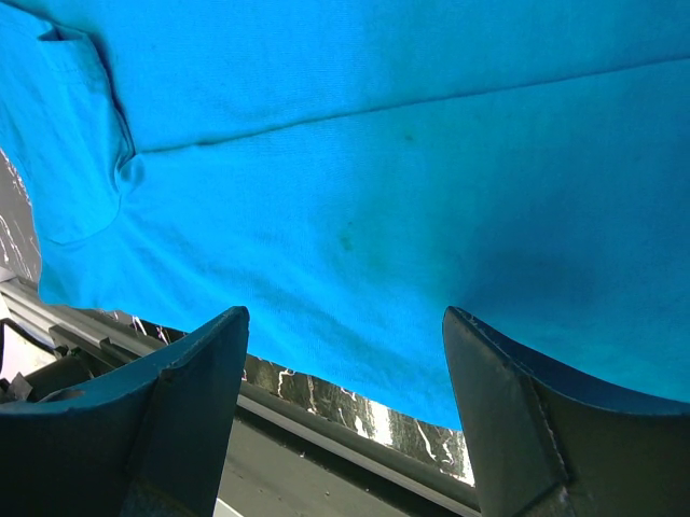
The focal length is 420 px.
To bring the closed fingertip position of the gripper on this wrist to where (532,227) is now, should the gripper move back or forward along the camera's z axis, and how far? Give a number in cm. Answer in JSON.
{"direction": "back", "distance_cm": 1.9}

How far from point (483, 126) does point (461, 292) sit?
0.059 meters

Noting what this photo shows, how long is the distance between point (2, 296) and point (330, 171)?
708 mm

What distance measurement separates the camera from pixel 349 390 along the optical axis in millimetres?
219

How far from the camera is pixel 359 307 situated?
0.614 feet

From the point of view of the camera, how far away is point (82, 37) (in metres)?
0.231

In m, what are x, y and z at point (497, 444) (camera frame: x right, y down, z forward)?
(0.035, 0.042, 0.098)

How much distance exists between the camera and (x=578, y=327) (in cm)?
13.3

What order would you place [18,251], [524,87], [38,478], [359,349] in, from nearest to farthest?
1. [38,478]
2. [524,87]
3. [359,349]
4. [18,251]

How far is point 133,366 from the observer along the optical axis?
0.094 m

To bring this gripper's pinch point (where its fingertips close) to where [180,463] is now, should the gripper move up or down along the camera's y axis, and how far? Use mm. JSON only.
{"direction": "down", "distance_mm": 24}

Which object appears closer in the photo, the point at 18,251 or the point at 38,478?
the point at 38,478

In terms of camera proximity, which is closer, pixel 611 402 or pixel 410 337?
pixel 611 402

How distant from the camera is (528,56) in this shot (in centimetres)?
11.4

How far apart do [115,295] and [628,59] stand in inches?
14.06

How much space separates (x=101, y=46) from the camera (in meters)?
0.230

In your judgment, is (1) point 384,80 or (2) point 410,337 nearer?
(1) point 384,80

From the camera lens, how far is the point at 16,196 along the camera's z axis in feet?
1.398

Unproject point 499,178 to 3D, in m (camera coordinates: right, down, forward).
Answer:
(0.047, -0.026, 0.130)

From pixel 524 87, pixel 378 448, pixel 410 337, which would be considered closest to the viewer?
pixel 524 87

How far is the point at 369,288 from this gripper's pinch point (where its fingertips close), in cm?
3.3

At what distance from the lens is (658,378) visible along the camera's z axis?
0.124 metres

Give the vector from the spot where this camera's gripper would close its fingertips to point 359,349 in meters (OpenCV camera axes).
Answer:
(0.007, 0.021, 0.047)

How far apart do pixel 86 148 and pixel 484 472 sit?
0.952 ft

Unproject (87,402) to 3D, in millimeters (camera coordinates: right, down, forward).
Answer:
(-44, 23, 70)

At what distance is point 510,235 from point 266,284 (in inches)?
5.11

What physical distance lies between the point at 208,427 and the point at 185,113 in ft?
0.527
